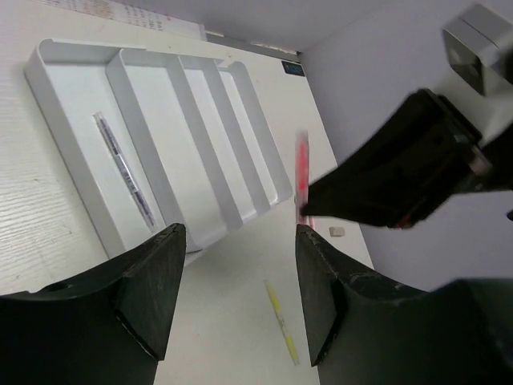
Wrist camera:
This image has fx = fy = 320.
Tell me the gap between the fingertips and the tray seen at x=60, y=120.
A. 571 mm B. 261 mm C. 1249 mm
B
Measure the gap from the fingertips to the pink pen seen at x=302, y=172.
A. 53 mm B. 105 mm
B
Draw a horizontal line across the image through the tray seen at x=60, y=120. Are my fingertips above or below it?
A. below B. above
A
